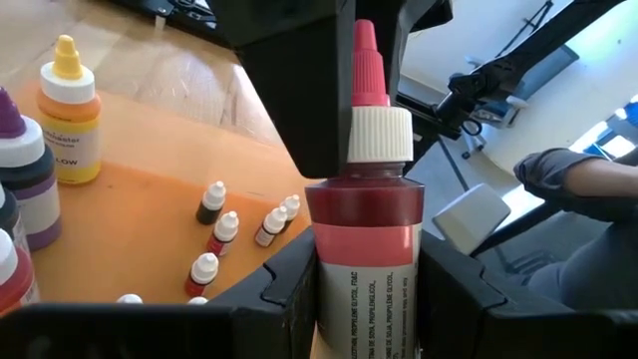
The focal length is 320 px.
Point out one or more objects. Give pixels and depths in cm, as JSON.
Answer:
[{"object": "orange tray", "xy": [150, 189], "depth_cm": 28.7}, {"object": "bigger yellow bottle", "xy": [68, 112], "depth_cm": 20.9}, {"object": "red bottle", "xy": [365, 239], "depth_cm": 8.0}]

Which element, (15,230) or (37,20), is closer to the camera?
(15,230)

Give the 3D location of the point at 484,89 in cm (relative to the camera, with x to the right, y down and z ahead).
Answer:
(30.7, -17.6, 60.3)

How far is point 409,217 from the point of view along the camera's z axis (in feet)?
0.269

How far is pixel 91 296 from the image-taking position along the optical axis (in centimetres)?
21.4

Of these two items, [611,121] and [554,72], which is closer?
[554,72]

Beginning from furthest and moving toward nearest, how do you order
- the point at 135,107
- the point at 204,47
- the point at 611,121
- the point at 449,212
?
1. the point at 611,121
2. the point at 449,212
3. the point at 204,47
4. the point at 135,107

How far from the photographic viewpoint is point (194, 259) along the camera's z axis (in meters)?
0.264

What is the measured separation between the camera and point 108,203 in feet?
0.855

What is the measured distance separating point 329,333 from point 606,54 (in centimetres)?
336.9

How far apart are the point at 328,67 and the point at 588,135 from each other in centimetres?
380.2

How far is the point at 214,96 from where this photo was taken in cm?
42.2

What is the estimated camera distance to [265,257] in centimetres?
29.7

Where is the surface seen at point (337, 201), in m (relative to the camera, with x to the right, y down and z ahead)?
(0.004, 0.005, 0.081)

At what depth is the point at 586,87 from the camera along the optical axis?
2.561 m

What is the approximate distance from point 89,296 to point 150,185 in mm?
106

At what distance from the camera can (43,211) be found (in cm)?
19.5

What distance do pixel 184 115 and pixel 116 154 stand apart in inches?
3.89
